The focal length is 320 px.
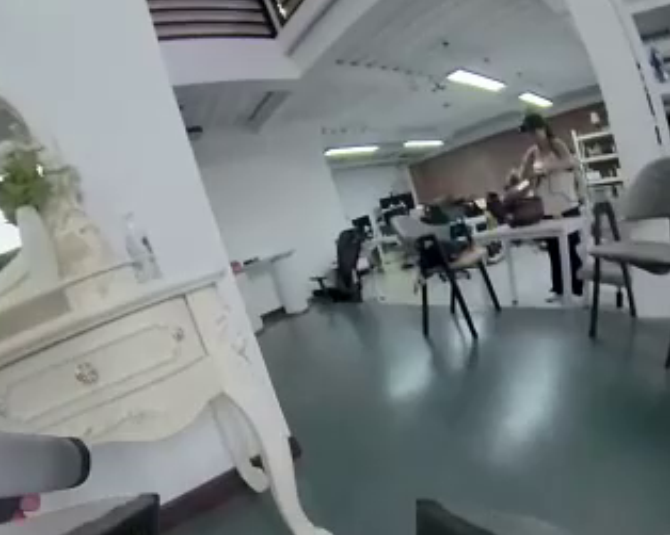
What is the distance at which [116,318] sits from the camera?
0.42 metres

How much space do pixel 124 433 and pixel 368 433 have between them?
954mm

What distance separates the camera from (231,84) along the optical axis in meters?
2.89

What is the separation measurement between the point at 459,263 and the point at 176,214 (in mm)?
1515

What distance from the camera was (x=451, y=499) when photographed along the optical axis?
0.72m

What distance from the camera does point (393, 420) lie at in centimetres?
118.6

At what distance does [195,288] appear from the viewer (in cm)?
52.5

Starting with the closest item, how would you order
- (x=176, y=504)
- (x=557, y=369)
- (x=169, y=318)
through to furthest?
(x=169, y=318), (x=176, y=504), (x=557, y=369)

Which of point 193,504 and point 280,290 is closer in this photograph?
point 193,504

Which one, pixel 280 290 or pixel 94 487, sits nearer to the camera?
pixel 94 487

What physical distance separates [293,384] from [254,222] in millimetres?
2743

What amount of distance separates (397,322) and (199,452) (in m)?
1.89

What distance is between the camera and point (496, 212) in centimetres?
282.9

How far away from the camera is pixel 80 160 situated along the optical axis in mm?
761

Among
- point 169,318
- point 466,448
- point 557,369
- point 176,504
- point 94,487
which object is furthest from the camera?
point 557,369

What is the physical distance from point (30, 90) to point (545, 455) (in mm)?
1849

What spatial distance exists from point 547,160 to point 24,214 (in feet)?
10.71

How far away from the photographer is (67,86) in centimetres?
75.2

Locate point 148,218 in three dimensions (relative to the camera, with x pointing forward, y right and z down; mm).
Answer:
(868, -535, -164)

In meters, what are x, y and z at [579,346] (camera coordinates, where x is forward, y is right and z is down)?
(1.375, 1.189, 0.317)

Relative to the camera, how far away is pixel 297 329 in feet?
10.38

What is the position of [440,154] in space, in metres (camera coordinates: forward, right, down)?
(6.845, 2.207, -2.398)

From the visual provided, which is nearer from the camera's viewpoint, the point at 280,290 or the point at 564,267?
the point at 564,267
